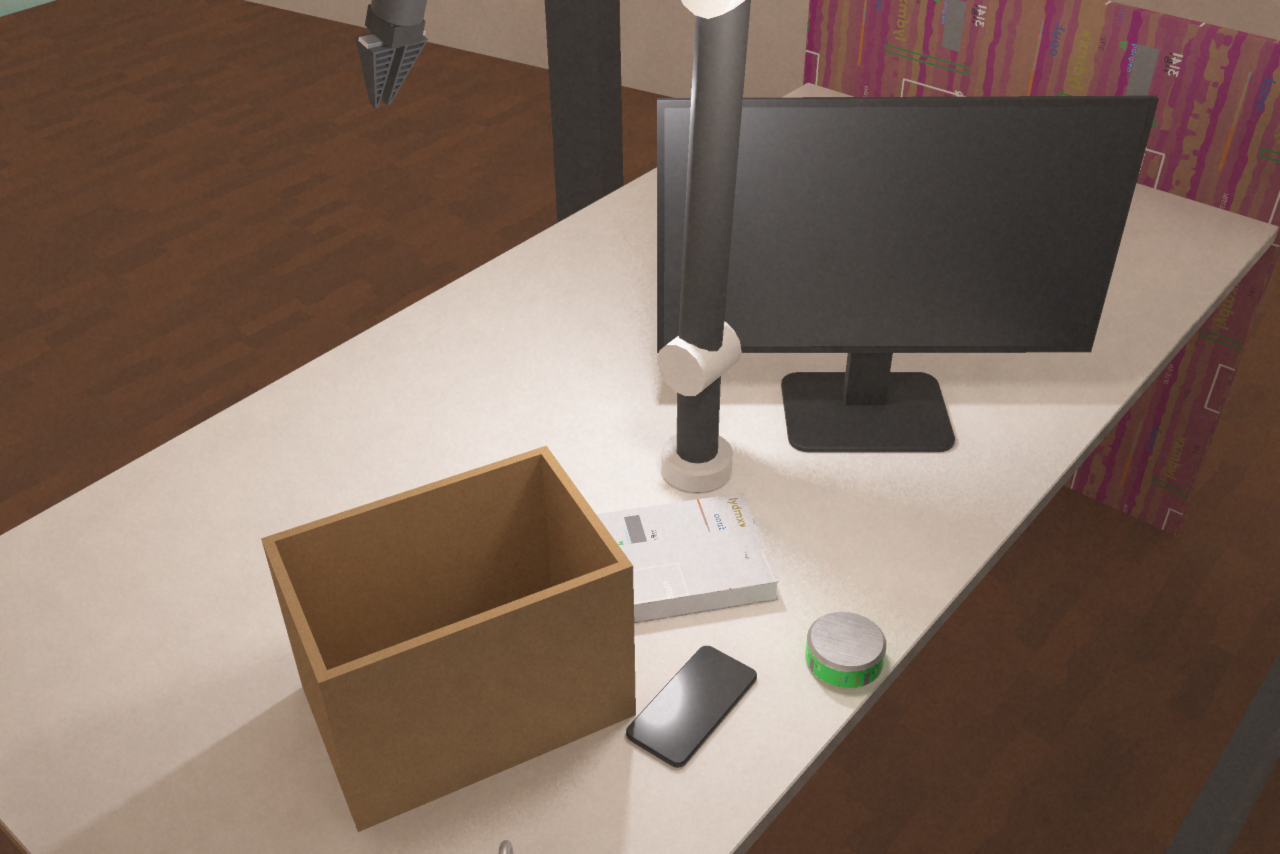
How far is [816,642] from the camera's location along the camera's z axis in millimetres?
1319

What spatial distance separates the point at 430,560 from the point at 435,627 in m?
0.10

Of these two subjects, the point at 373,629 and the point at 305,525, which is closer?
the point at 305,525

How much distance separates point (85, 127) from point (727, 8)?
11.554 ft

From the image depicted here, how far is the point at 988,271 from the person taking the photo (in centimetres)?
153.7

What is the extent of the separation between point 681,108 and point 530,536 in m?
0.52

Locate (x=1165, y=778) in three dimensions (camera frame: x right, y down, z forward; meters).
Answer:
(0.875, 0.585, 2.053)

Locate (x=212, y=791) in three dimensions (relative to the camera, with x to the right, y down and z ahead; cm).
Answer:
(-42.3, 36.1, 122.1)

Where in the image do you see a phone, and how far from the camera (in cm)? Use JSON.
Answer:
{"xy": [691, 706], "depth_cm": 128.7}

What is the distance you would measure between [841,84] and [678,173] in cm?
117.4

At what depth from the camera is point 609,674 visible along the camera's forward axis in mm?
1229

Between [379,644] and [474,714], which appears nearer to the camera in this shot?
[474,714]

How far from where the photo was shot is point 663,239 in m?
1.51

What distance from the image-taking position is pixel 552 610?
3.722ft

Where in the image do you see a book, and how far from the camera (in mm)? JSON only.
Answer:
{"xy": [693, 556], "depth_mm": 1428}

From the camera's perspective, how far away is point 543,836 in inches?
46.39

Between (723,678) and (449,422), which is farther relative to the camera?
(449,422)

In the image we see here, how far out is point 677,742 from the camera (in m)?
1.25

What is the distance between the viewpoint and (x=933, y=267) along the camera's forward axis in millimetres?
1534
